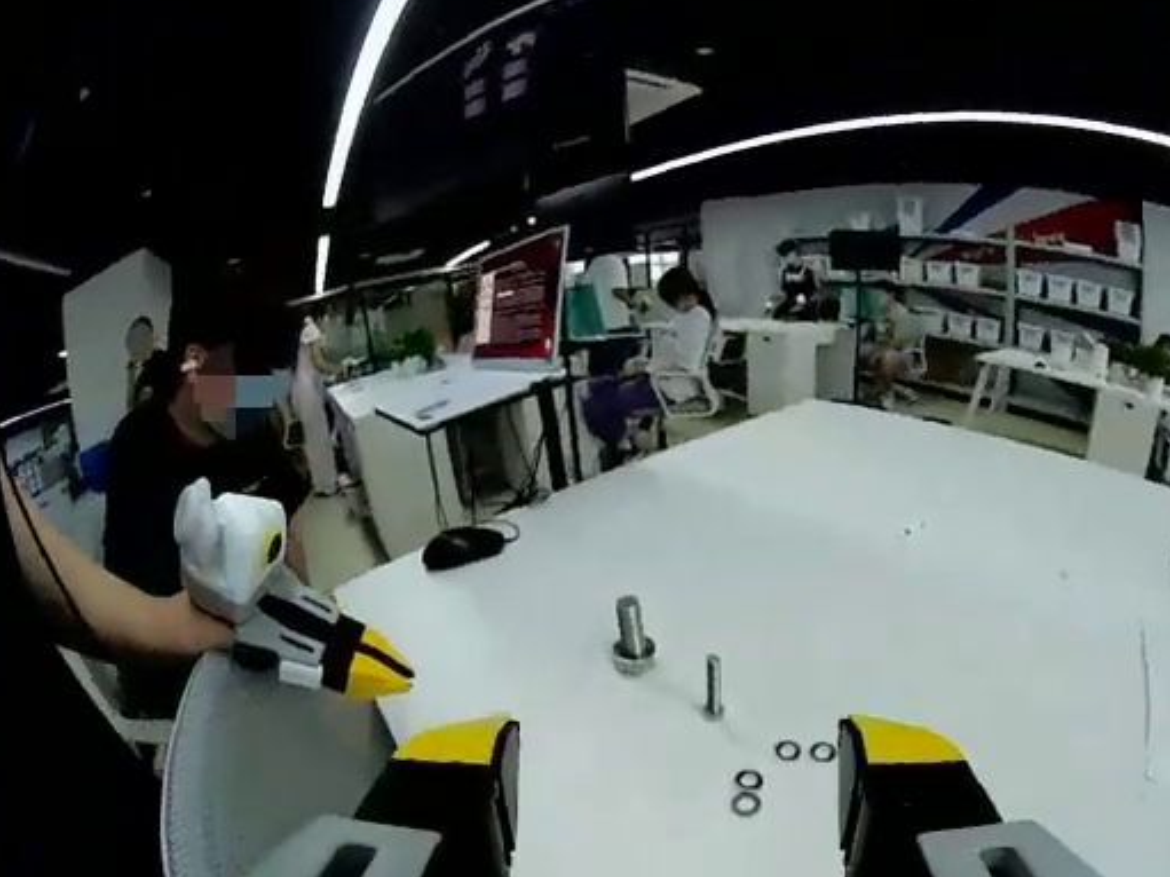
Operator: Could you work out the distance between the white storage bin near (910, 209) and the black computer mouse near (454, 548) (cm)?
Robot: about 565.6 centimetres
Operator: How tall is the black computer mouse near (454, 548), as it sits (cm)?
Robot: about 2.8 centimetres
